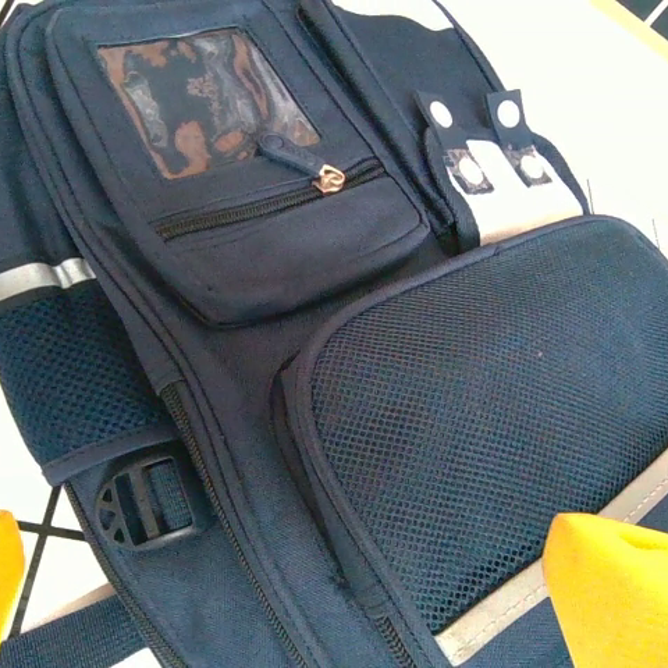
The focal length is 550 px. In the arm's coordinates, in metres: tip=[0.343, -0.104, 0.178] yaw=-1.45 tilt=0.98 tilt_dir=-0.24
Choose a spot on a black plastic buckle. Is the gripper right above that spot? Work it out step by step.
Black plastic buckle: pixel (148, 504)
Going straight down, the gripper lands at: (107, 564)
Offset right in the picture ≈ 0.009 m
Offset up in the picture ≈ 0.021 m
Picture right, in the arm's axes = (cos(yaw), sin(yaw)) = (cos(-1.45), sin(-1.45)) = (0.121, -0.993)
Picture up, in the arm's axes = (-sin(yaw), cos(yaw)) = (0.993, 0.121)
Move = offset right × picture right + offset up × picture up = 0.009 × (0.121, -0.993) + 0.021 × (0.993, 0.121) = (0.022, -0.006) m
Goal = tip + move = (0.343, -0.104) + (0.022, -0.006) = (0.365, -0.110) m
Distance to move = √(0.022² + (-0.006)²) = 0.023 m
Lined up (within 0.02 m)? 0.023 ≥ 0.02, so no
